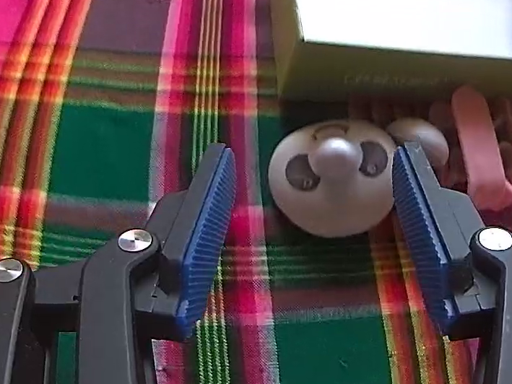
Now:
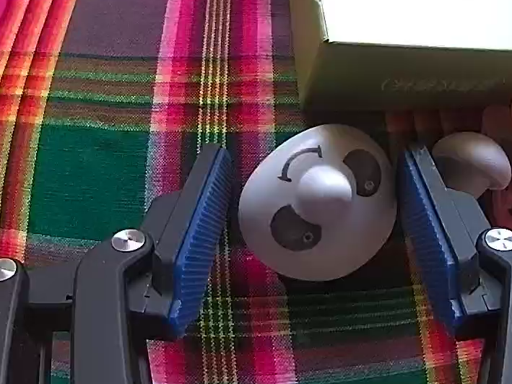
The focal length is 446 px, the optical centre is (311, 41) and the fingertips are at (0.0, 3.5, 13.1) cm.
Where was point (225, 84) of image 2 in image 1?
[217, 77]
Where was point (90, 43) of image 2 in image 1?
[103, 39]
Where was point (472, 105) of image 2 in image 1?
[422, 100]
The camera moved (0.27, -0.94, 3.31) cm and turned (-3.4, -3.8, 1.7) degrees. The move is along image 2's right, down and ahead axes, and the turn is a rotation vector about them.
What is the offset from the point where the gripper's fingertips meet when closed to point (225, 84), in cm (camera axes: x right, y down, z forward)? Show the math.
Same point in image 1: (217, 77)
Lens distortion: small
Corrected for the turn = (217, 77) rotated by (3.4, 3.8, -1.7) degrees = (248, 52)
Disparity in y = 52 − 84 = -32 px
Pixels from centre = 52 − 41 = 11 px
Depth = (focal length × move down − pixels from centre × move ahead) / disparity = (446 × (-0.94) − 11 × 3.31) / (-32) = (-419.24 − 36.41) / (-32) = -455.65 / (-32) = 14.2 cm
Right of the camera = (x − centre x) × depth / focal length = (225 − 311) × 14.2 / 446 = -2.7 cm
Down from the camera = (y − centre y) × depth / focal length = (84 − 41) × 14.2 / 446 = 1.4 cm
From the fingertips = (right, down, depth) − fingertips = (-2.7, 1.4, 14.2) − (0.0, 3.5, 13.1) = (-2.7, -2.1, 1.1) cm
Between the fingers? no
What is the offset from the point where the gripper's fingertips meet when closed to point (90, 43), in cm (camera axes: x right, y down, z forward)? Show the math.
Same point in image 1: (103, 39)
Lens distortion: noticeable, but triangulation still works here
Corrected for the turn = (103, 39) rotated by (3.4, 3.8, -1.7) degrees = (137, 19)
Disparity in x = 137 − 90 = 47 px
Pixels from centre = 137 − 311 = -174 px
Depth = (focal length × move right − pixels from centre × move ahead) / disparity = (446 × 0.27 − (-174) × 3.31) / 47 = (120.42 − (-575.94)) / 47 = 696.36 / 47 = 14.8 cm
Right of the camera ≈ -8.0 cm
Down from the camera ≈ 0.1 cm
From the fingertips = (right, down, depth) − fingertips = (-8.0, 0.1, 14.8) − (0.0, 3.5, 13.1) = (-8.0, -3.4, 1.7) cm
Between the fingers? no
